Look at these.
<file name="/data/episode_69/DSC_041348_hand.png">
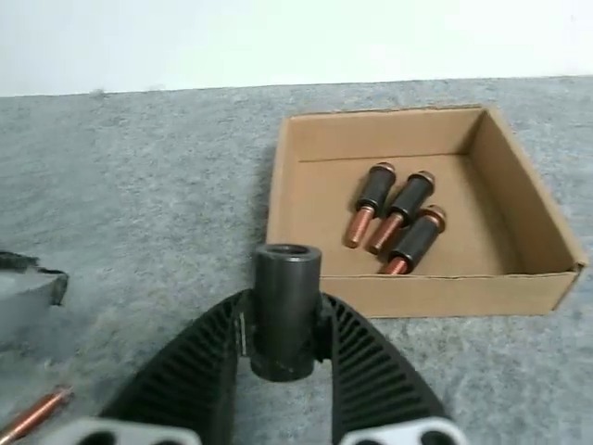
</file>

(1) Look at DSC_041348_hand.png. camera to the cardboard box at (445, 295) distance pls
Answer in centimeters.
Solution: 21.4 cm
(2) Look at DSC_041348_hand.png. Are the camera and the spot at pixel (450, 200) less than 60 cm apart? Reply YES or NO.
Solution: YES
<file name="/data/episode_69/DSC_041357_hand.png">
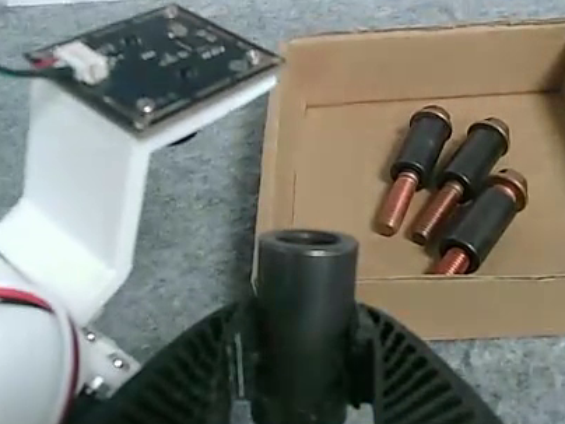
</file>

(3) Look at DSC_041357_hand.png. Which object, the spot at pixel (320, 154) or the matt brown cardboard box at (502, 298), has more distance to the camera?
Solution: the spot at pixel (320, 154)
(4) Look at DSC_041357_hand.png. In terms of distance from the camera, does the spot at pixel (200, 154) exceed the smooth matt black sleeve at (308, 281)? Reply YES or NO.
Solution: YES
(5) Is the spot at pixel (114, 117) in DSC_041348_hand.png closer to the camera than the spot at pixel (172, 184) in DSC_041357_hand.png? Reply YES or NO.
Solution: NO
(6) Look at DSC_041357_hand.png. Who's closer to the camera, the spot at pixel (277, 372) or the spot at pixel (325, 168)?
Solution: the spot at pixel (277, 372)
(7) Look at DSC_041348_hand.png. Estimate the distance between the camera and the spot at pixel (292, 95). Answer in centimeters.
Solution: 43.1 cm
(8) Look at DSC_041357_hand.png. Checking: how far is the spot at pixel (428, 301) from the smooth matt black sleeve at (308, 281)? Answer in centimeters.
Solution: 11.3 cm
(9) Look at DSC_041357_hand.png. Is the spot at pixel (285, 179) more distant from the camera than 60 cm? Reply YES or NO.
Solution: NO
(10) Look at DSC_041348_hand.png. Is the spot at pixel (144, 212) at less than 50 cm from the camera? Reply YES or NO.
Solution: YES
